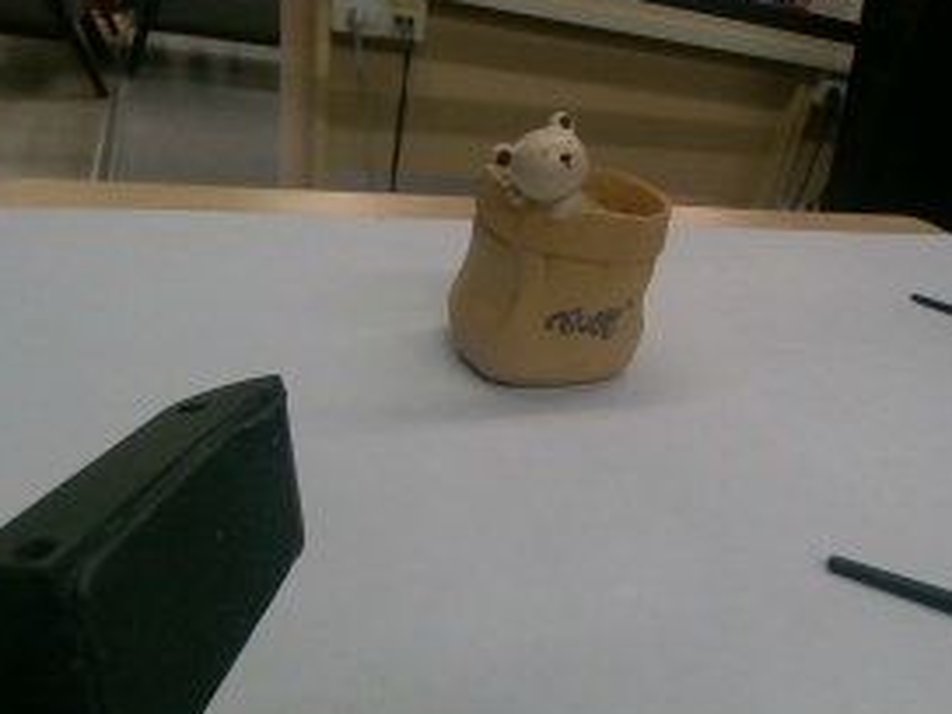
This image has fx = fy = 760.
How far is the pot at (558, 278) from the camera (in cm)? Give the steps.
Physical size ≈ 9.2 cm
Opposite edges: (525, 386), (587, 160)
Size in pixels = √((587 - 525)² + (386 - 160)²) = 234 px
Depth = focal length × physical size / size in pixels = 760 × 9.2 / 234 = 29.9 cm
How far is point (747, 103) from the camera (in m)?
1.890
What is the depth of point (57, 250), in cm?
33.3
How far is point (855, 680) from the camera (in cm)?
21.4
